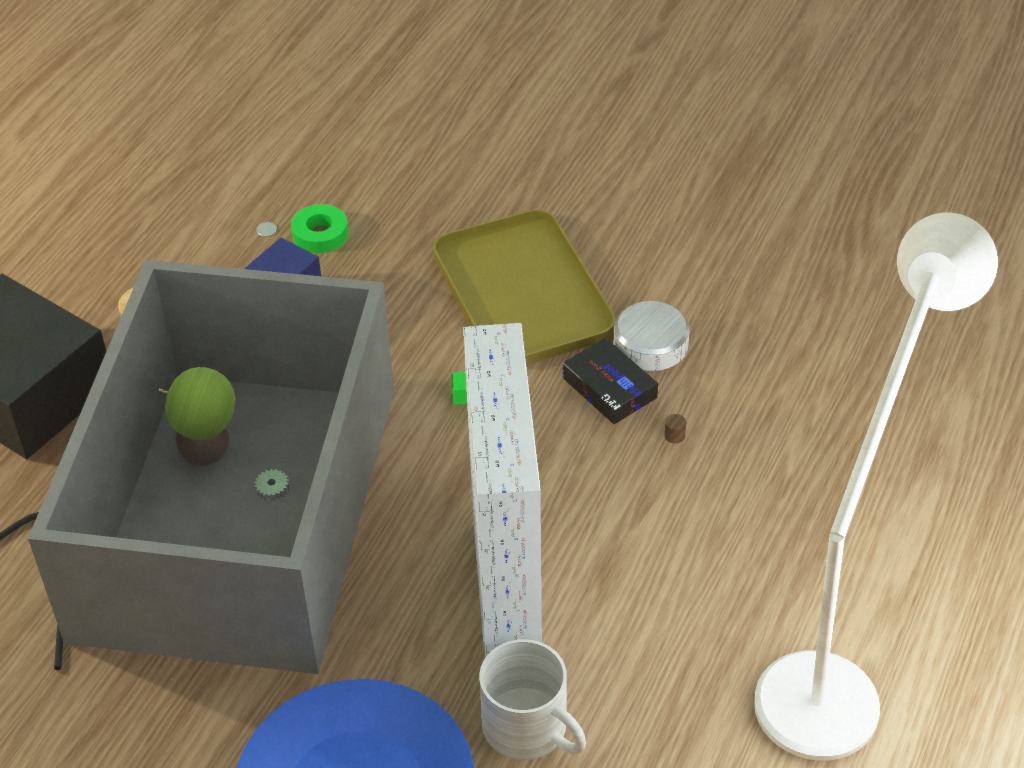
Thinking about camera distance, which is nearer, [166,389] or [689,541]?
[689,541]

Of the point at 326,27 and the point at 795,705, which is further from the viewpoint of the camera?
the point at 326,27

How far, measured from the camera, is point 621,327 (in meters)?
2.047

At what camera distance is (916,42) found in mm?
2452

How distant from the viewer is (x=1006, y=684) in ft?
5.770

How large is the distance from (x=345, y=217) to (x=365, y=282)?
12.34 inches

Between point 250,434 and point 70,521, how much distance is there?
11.17 inches

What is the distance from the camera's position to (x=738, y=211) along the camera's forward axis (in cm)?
222.8

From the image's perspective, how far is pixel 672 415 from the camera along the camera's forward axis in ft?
6.471

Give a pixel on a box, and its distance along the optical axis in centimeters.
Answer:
[503, 484], 155.4 centimeters

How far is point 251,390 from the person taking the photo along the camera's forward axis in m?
2.035

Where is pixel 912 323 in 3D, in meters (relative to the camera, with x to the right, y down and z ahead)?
(0.334, -0.050, 1.513)

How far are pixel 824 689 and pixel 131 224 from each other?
104.6cm

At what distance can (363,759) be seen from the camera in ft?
5.611

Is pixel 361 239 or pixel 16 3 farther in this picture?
pixel 16 3

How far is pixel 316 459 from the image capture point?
1965 millimetres

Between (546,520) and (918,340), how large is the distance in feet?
1.637

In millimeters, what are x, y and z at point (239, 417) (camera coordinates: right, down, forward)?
(-302, 37, 2008)
